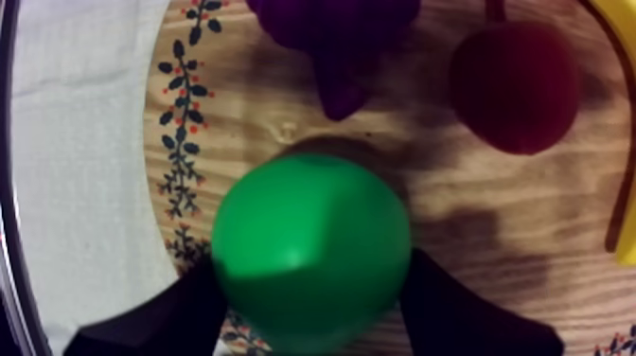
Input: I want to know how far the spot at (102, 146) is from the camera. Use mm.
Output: 162
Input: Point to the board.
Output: (185, 123)
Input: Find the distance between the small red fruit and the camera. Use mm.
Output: 100
